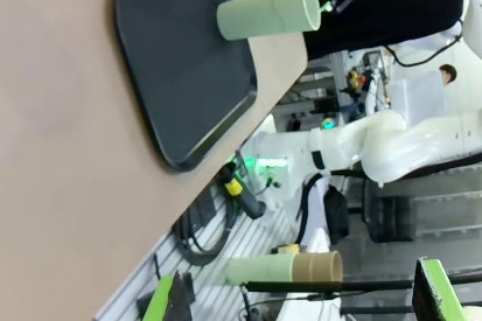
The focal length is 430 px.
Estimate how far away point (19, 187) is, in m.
0.321
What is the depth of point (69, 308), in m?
0.347
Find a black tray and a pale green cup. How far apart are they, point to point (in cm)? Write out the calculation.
Black tray: pixel (193, 77), depth ≈ 61.3 cm
Pale green cup: pixel (286, 8), depth ≈ 64.4 cm
Gap in the image plane ≈ 17.7 cm
Depth gap = 64.4 - 61.3 = 3.1 cm
Straight-line distance = √(gap in the image plane² + depth gap²) = √(17.7² + 3.1²) = 18.0 cm
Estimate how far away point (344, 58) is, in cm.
243.9
